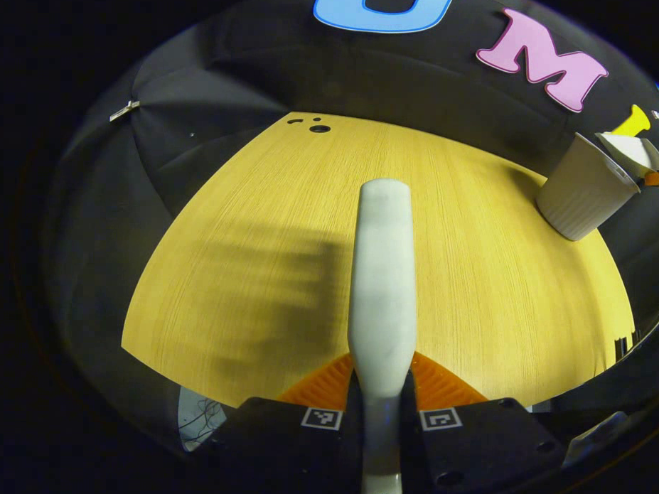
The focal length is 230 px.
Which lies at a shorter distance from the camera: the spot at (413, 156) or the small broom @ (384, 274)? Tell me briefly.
The small broom @ (384, 274) is closer to the camera.
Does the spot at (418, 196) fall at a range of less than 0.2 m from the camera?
No
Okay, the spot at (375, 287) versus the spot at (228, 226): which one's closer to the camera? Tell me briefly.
Pretty sure it's the spot at (375, 287).
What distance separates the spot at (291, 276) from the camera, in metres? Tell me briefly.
Roughly 0.279 m.
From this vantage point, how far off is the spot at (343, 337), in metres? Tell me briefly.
The camera is 0.231 m from the spot at (343, 337).
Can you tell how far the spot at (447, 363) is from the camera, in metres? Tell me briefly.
Somewhere near 0.209 m.
